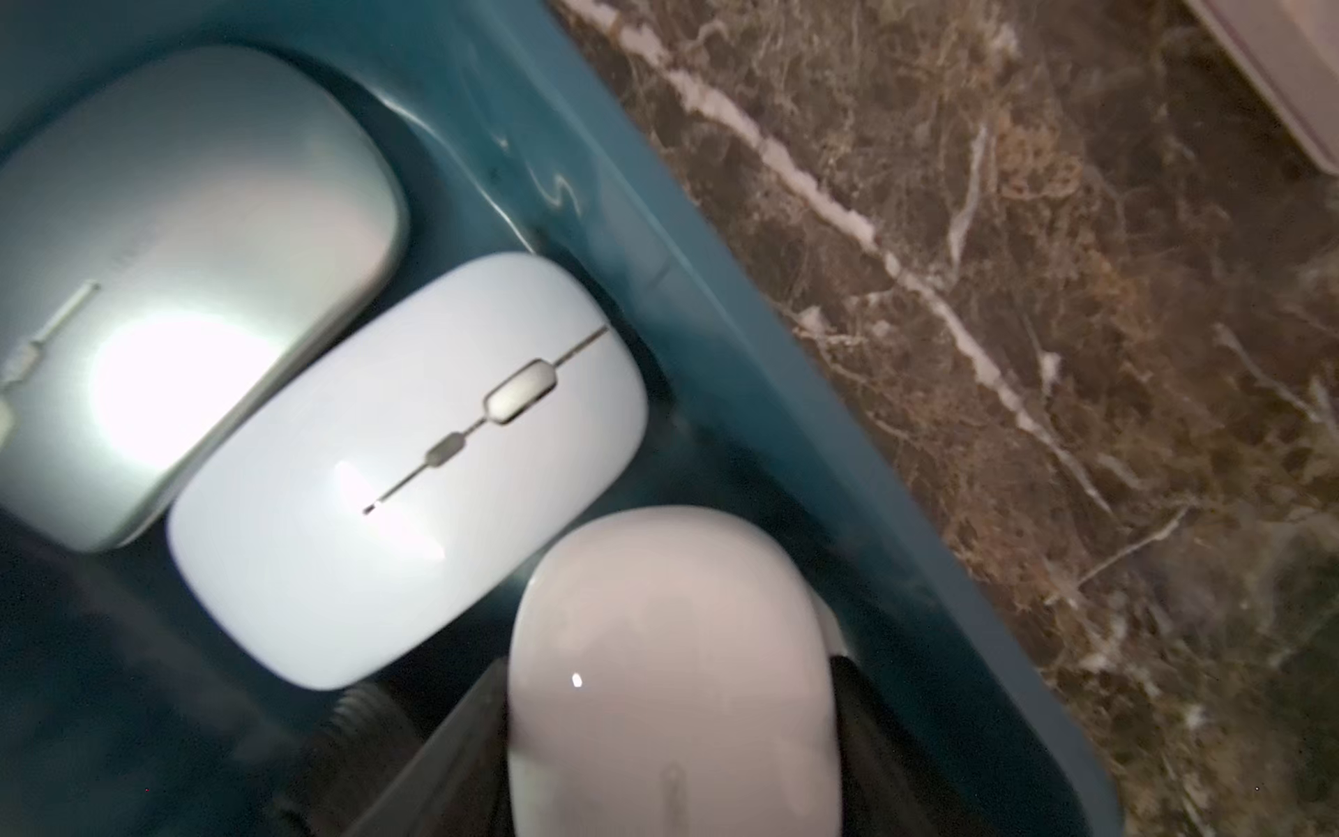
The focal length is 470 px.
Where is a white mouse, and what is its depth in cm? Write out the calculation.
Location: (448, 437)
Opposite edges: (222, 626), (600, 312)
Size in pixels = √((600 − 222)² + (626 − 312)²) = 491 px
Real size ≈ 10.6 cm
Depth = focal length × real size ÷ size in pixels = 470 × 10.6 ÷ 491 = 10.1 cm
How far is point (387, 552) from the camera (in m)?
0.100
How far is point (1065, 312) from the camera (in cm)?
13.3
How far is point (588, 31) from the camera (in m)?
0.114
